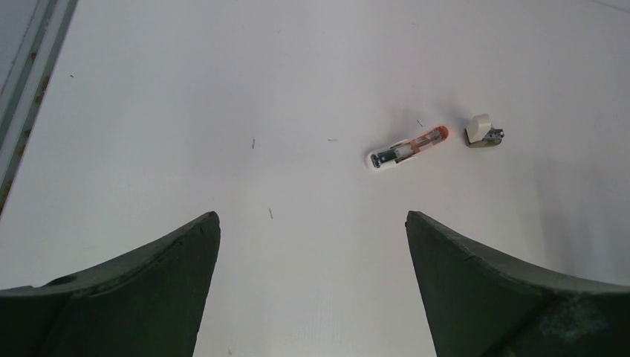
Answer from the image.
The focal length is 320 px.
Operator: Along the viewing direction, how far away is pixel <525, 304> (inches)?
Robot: 2.6 inches
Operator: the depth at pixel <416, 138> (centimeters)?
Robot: 40.8 centimeters
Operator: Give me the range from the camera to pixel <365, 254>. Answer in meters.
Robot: 0.386 meters
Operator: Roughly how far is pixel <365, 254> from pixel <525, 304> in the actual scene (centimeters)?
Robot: 32.7 centimeters
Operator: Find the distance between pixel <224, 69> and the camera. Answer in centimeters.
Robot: 40.1 centimeters
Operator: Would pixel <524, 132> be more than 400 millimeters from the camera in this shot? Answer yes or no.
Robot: yes
